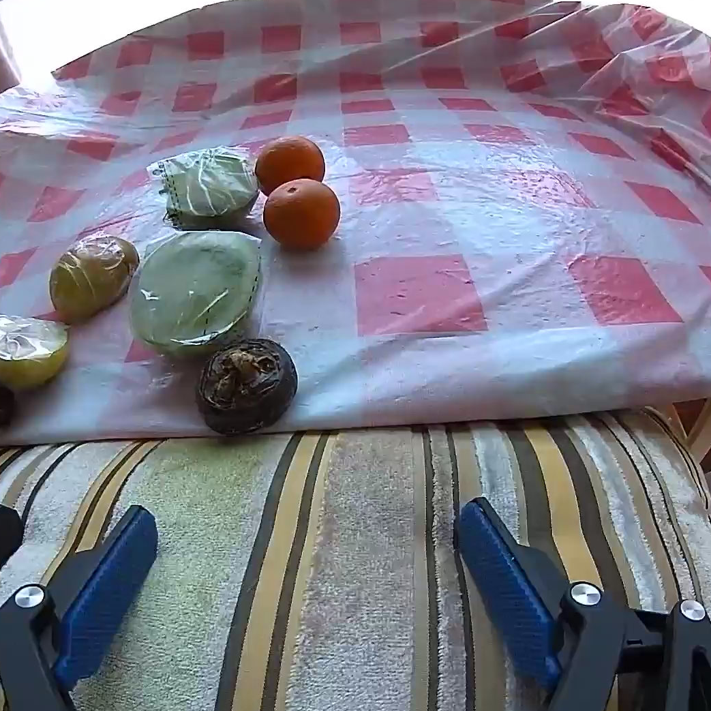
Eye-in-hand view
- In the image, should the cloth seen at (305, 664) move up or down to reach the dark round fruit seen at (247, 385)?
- up
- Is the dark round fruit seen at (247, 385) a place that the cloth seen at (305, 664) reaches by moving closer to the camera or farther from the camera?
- farther
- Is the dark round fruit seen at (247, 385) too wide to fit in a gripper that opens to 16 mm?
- yep
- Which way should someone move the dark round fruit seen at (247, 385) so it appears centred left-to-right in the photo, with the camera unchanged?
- right
